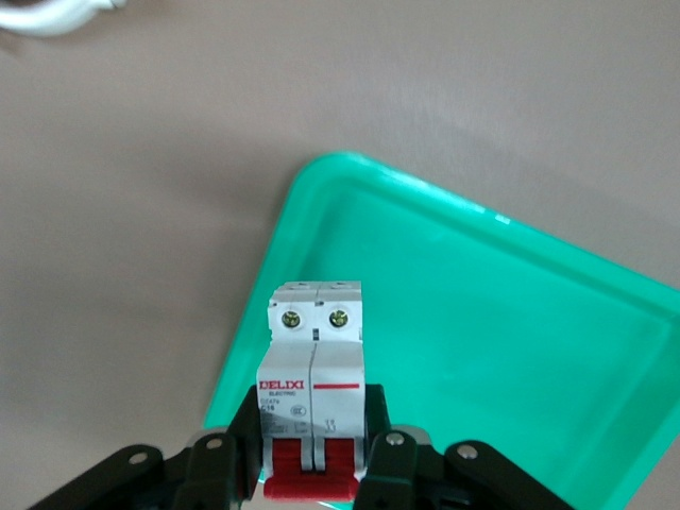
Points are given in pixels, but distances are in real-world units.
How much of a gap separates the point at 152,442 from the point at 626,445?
15.11 inches

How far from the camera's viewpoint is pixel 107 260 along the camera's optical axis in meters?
0.309

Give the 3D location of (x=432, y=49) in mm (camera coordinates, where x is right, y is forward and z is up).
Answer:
(59, 267, 136)

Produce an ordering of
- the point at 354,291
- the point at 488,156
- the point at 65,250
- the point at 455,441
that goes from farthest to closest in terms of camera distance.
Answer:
the point at 455,441 > the point at 65,250 > the point at 488,156 > the point at 354,291

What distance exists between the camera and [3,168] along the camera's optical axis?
0.958ft

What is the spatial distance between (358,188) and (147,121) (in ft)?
0.503

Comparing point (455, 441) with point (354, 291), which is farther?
point (455, 441)

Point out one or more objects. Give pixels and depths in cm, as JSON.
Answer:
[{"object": "circuit breaker", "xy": [313, 367], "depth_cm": 13.8}]

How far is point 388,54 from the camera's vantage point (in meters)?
0.269

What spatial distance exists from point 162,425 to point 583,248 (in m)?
0.364

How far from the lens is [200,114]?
281 mm

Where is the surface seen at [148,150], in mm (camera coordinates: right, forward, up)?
(-137, 287, 75)

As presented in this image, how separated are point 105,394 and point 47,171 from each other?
0.182 meters

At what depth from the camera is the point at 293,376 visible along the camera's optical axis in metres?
0.137

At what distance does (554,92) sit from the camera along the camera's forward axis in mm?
273

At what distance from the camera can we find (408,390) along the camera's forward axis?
1.082 ft

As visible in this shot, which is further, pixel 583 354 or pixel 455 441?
pixel 455 441

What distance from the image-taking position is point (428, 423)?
1.105 ft
